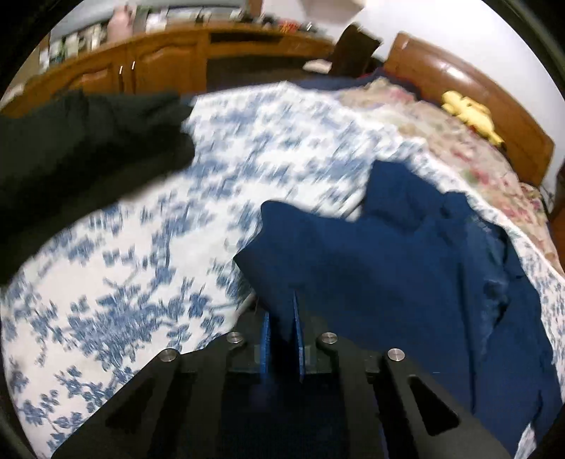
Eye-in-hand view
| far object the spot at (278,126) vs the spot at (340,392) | The spot at (278,126). |
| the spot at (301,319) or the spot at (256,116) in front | The spot at (301,319). |
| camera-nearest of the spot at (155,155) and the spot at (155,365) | The spot at (155,365). |
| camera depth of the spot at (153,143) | 21 centimeters. |
